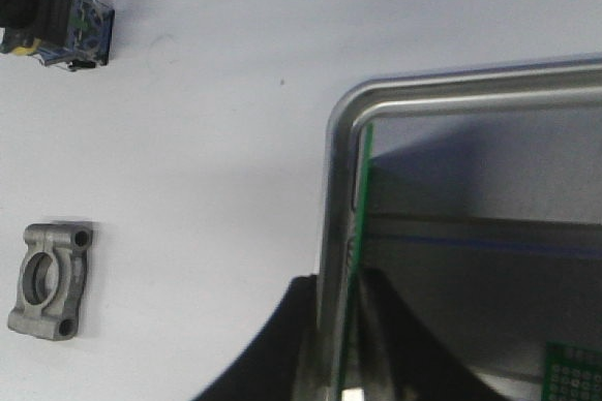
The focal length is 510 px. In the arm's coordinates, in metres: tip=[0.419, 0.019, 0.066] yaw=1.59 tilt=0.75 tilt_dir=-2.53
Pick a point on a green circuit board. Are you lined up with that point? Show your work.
Green circuit board: at (596, 391)
Where the gripper would land if it went straight down: (416, 304)
Gap right in the image ≈ 0.049 m
Gap up in the image ≈ -0.023 m
Image right, in the arm's axes = (cos(yaw), sin(yaw)) = (cos(1.59), sin(1.59)) = (-0.019, 1.000)
Image up, in the arm's axes = (-sin(yaw), cos(yaw)) = (-1.000, -0.019)
Move = gap right × image right + gap up × image up = 0.049 × (-0.019, 1.000) + (-0.023) × (-1.000, -0.019) = (0.022, 0.049) m
Goal = tip + move = (0.419, 0.019) + (0.022, 0.049) = (0.441, 0.068) m
Length of the move = √(0.022² + 0.049²) = 0.054 m
Lined up (within 0.02 m)? 0.054 ≥ 0.02, so no
